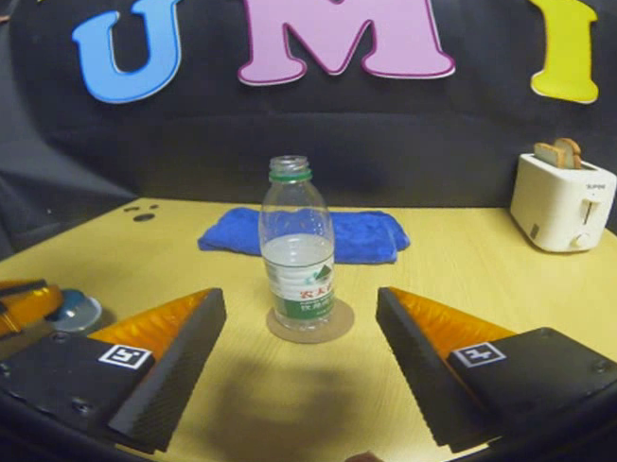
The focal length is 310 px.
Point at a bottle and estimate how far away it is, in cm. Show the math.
Position in the image: (296, 222)
Edge pixels: (261, 248), (333, 238)
Size in pixels = √((333 - 261)² + (248 - 238)²) = 73 px
True size ≈ 6.2 cm
Distance from the camera = focal length × true size / size in pixels = 310 × 6.2 / 73 = 26.3 cm
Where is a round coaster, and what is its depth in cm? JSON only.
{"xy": [334, 328], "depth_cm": 31.3}
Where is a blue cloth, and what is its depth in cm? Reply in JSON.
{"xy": [368, 233], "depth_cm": 51.4}
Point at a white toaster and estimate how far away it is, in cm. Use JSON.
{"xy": [549, 213], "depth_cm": 37.6}
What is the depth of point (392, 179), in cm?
61.6
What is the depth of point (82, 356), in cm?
6.9
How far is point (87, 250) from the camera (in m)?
0.56
